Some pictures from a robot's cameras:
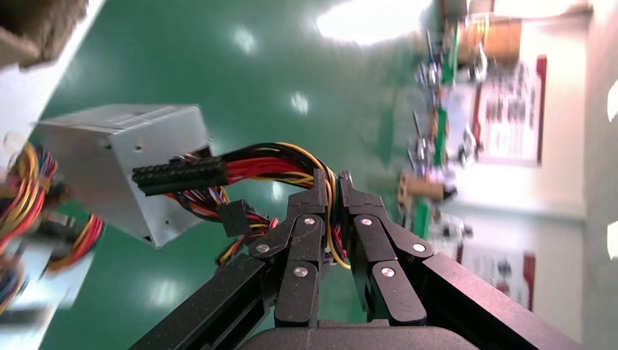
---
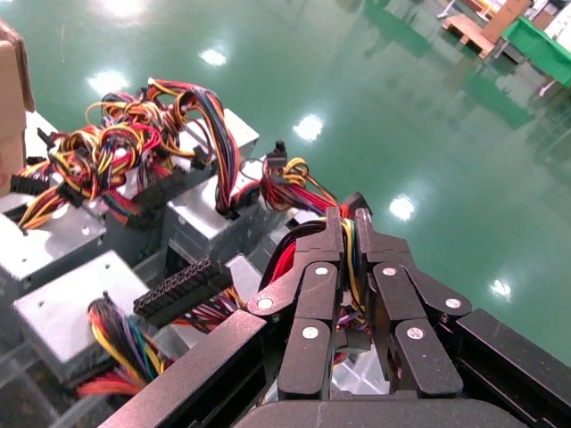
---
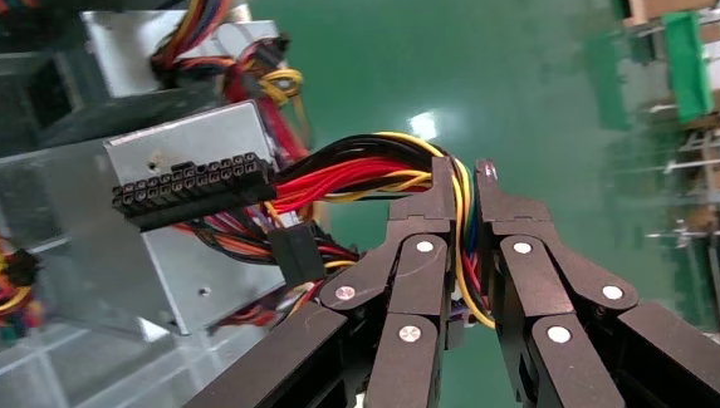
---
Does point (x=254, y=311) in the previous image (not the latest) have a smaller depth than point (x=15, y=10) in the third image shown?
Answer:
Yes.
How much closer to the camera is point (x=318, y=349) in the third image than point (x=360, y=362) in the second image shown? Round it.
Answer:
0.41 metres.
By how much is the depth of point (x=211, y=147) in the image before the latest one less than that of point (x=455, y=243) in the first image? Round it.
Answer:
5.13 metres.
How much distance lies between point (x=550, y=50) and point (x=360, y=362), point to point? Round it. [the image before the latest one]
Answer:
5.14 metres.
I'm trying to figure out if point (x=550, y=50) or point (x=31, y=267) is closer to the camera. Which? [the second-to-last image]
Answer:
Point (x=31, y=267).
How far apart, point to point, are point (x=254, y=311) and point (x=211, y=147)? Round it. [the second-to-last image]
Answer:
0.39 metres.
